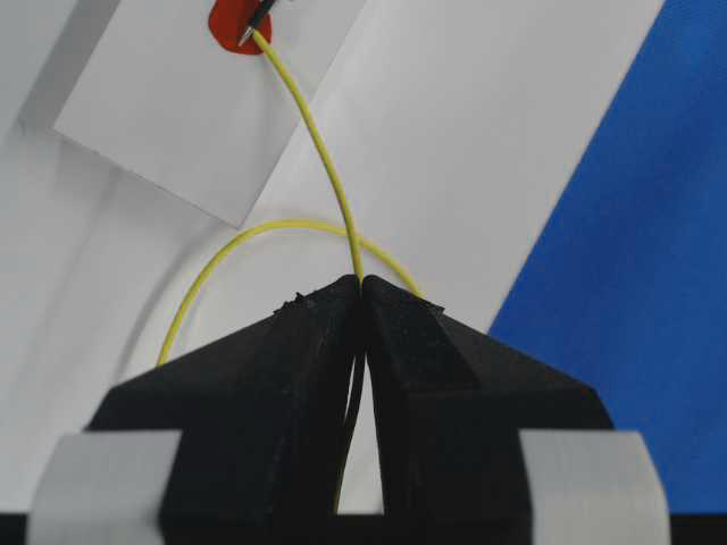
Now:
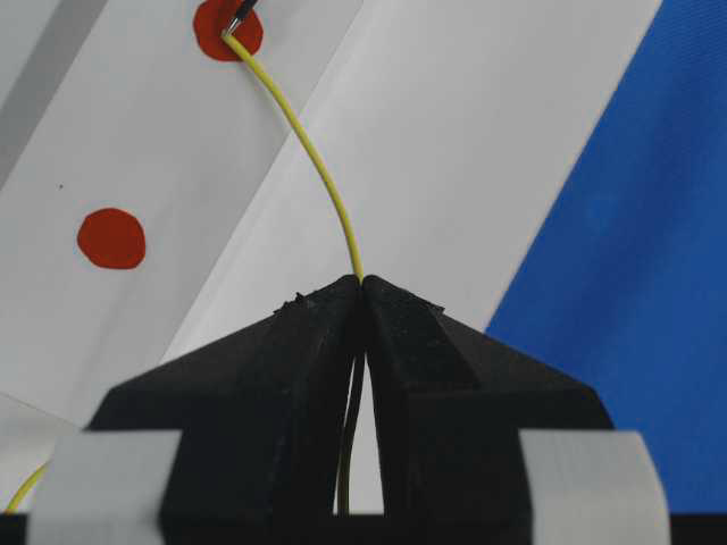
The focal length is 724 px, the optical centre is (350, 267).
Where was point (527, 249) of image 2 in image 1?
[622, 75]
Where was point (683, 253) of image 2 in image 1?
out of view
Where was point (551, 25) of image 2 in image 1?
out of view
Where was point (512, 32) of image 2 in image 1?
out of view
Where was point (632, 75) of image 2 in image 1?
out of view
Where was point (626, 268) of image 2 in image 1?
[715, 102]
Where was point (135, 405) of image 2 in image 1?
on the gripper
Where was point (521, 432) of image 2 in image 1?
on the gripper
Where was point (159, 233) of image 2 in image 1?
[285, 21]
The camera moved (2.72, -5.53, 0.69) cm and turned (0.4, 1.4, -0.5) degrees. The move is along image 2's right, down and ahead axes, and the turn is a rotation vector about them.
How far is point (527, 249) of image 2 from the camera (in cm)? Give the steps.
In image 1: (622, 75)
Lens distortion: small
Without the rotation = (622, 75) rotated by (-0.4, -1.4, 0.5) degrees = (603, 84)
Shift in y = 84 - 249 = -165 px
Pixels from centre = 84 - 267 = -183 px
Depth = (focal length · move down - pixels from centre · move ahead) / shift = (724 · (-5.53) - (-183) · 0.69) / (-165) = (-4003.72 - (-126.27)) / (-165) = -3877.45 / (-165) = 23.5 cm
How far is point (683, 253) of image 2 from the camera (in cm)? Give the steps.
In image 1: out of view, so can't triangulate
Estimated depth ≈ 25.1 cm
